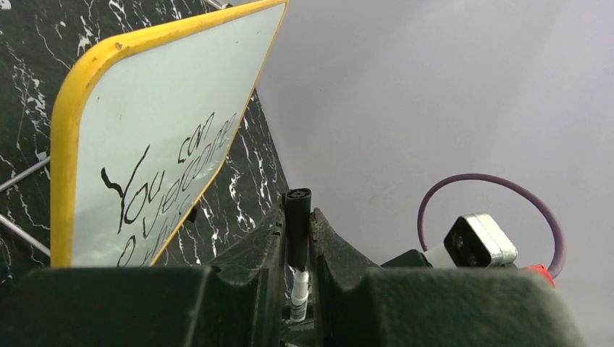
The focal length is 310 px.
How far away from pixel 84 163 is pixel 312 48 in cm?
74.1

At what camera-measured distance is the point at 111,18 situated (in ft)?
1.429

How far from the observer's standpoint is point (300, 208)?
13.3cm

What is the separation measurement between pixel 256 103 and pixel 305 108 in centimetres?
12.3

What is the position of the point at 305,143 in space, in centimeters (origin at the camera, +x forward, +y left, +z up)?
(80.2, -1.2, 8.5)

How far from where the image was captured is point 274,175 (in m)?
0.750

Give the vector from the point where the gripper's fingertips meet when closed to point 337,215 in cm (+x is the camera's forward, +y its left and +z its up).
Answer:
(64.0, -9.4, -8.1)

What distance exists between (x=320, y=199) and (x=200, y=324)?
2.527 ft

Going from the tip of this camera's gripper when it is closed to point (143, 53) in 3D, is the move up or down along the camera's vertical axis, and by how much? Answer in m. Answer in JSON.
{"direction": "up", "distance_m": 0.065}

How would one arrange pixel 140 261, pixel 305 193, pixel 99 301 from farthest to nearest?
pixel 140 261
pixel 305 193
pixel 99 301

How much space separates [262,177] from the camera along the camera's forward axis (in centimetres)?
69.1

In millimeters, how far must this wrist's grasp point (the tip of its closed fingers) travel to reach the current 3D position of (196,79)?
109

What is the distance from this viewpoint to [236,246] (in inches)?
3.70

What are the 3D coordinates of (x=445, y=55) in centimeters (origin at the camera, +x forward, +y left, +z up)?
(67.7, -31.5, 26.5)

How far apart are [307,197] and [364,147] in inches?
25.30

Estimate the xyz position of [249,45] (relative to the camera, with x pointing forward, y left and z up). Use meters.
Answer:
(0.285, 0.047, 0.120)

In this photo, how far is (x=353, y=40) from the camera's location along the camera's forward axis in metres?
0.742

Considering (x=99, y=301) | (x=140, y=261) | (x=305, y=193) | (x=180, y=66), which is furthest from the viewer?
(x=140, y=261)

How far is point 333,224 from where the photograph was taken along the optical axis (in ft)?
2.610

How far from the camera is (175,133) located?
20.5cm

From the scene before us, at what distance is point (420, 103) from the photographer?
2.305ft

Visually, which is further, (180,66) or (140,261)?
(140,261)

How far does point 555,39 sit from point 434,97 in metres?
0.237

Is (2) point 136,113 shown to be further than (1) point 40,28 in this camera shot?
No

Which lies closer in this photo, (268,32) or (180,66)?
(180,66)

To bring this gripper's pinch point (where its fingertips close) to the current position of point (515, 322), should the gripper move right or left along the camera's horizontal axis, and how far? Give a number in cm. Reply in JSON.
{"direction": "right", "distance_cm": 2.3}

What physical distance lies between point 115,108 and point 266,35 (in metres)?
0.257
